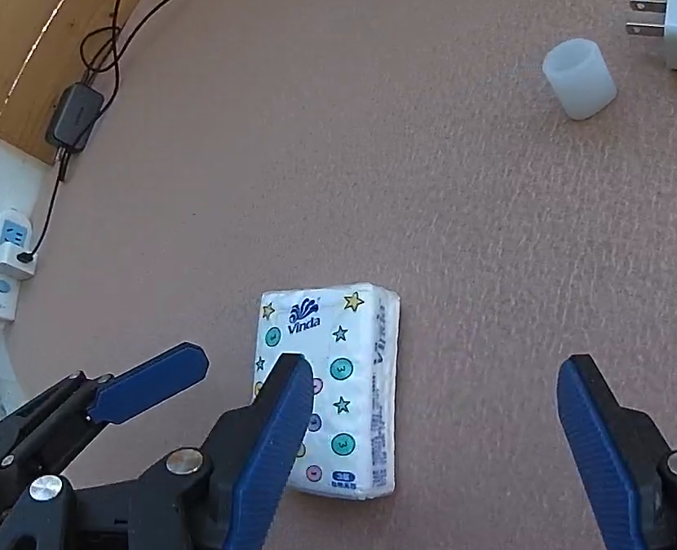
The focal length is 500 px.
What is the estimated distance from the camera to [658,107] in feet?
0.47

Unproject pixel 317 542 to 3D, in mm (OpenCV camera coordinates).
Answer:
(-13, 110, 188)

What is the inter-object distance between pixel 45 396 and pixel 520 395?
0.671ft

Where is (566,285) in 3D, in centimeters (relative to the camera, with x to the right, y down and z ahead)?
(7.4, 0.4, 15.3)

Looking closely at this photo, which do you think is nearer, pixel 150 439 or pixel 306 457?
pixel 306 457

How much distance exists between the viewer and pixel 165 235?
31.4cm

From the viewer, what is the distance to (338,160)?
0.23 meters

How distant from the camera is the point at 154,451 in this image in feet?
0.89

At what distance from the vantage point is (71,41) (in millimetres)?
500

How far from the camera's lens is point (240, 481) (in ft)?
0.26

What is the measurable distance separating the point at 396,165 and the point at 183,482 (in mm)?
164

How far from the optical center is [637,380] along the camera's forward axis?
131 mm

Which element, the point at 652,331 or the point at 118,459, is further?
the point at 118,459

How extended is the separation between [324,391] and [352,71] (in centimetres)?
16.3

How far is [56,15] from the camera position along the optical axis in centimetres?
47.7

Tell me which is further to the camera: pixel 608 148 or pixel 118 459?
pixel 118 459

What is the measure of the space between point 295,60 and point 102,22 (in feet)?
1.32

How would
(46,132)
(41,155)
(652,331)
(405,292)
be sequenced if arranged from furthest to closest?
1. (41,155)
2. (46,132)
3. (405,292)
4. (652,331)

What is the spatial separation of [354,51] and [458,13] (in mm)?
61

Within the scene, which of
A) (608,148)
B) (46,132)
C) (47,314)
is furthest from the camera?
(46,132)

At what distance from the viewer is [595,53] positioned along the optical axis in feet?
0.45

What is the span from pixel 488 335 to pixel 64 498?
138mm

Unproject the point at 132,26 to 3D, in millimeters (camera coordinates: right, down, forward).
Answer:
(-258, -283, 513)
